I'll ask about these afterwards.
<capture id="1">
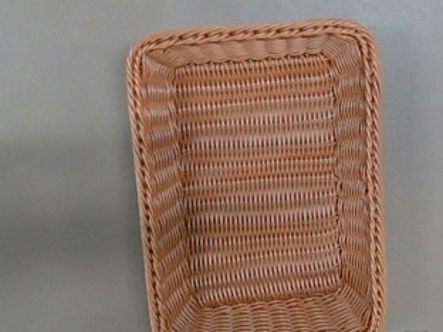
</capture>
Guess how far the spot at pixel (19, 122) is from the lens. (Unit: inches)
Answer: 24.2
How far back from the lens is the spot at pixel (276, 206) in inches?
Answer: 23.5
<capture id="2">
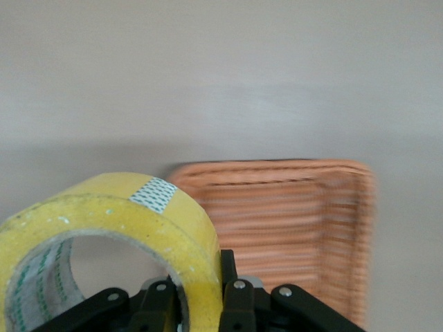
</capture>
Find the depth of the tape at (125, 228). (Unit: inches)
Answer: 4.0
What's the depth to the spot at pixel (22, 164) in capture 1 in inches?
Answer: 24.5
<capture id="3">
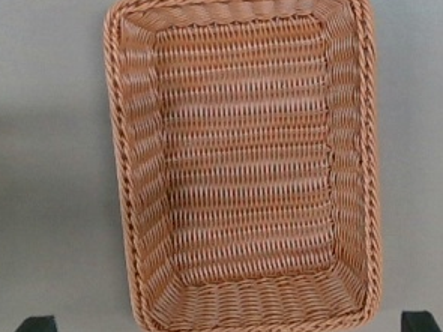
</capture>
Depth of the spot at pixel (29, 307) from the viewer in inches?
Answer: 25.6
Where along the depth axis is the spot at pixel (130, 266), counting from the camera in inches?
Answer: 22.5
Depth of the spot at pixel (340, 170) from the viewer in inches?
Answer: 22.5
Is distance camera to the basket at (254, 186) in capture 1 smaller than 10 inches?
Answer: No
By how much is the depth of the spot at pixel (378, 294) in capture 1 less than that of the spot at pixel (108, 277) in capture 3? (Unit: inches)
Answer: 3.3
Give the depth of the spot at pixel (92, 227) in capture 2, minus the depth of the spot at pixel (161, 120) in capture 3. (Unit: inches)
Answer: -19.1
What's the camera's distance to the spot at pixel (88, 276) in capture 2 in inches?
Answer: 13.7
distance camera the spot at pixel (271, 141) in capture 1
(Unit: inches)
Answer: 23.0
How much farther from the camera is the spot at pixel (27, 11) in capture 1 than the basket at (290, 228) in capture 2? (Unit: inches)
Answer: 9.0
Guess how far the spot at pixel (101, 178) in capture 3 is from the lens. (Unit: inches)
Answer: 24.1
